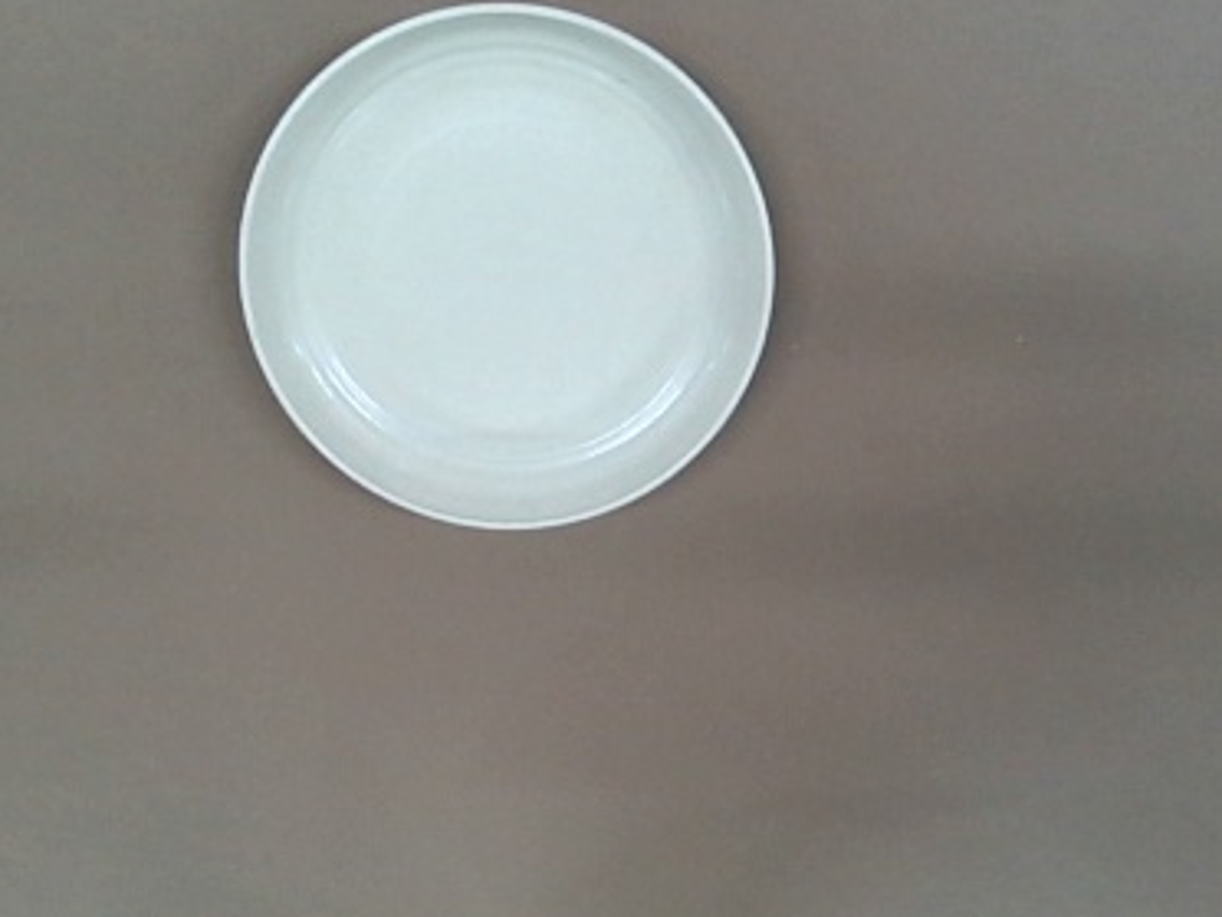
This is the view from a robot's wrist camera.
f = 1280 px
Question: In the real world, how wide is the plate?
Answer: about 0.196 metres

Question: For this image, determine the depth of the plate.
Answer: about 0.488 metres

